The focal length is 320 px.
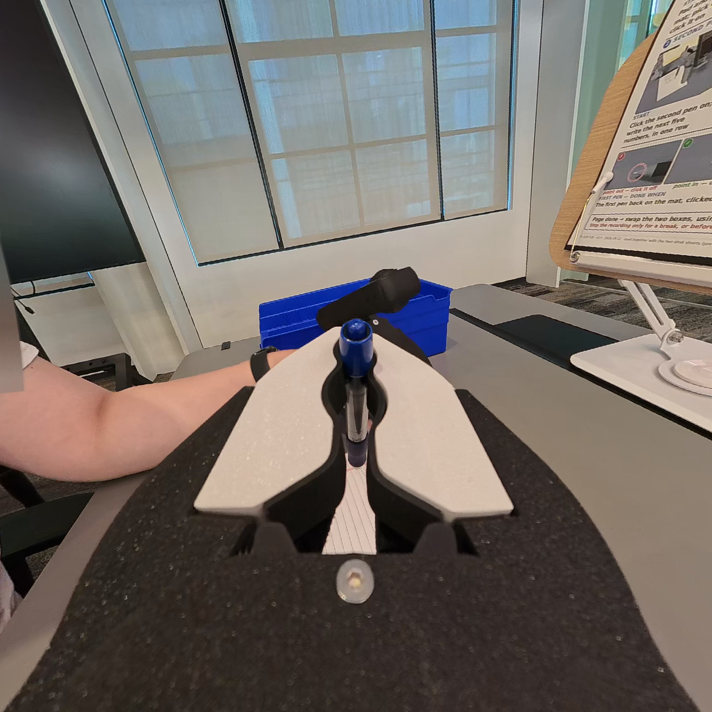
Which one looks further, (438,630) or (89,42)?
(89,42)

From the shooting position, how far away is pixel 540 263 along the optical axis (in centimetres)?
320.6

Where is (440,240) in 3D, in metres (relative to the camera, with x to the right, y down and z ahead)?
(0.813, -1.112, 3.082)

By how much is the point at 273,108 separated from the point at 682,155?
9.612 feet

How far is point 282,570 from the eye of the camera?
4.9 centimetres

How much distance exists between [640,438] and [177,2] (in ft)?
11.05

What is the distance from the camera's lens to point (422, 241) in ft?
9.96

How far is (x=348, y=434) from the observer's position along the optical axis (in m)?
0.14

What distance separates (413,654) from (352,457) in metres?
0.12

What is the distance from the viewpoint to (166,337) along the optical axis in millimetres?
2587

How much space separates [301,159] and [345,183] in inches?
15.78

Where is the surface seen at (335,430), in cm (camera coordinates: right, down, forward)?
(-0.5, 1.9, 7.9)

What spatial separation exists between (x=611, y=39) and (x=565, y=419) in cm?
379.8

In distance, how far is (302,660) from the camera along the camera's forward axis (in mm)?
40

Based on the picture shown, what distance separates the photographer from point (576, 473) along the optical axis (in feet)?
0.87

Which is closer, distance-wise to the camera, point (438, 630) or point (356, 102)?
point (438, 630)

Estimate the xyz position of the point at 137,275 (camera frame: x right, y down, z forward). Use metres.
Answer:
(-1.630, -0.600, 2.384)

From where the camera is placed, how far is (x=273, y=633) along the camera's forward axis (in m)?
0.04

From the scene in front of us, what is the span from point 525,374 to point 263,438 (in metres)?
0.42

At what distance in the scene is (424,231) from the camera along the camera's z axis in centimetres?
301.2

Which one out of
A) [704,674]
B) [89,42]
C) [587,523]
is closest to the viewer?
[587,523]

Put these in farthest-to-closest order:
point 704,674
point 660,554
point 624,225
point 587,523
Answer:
point 624,225 > point 660,554 > point 704,674 > point 587,523

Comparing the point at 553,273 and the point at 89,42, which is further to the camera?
the point at 553,273
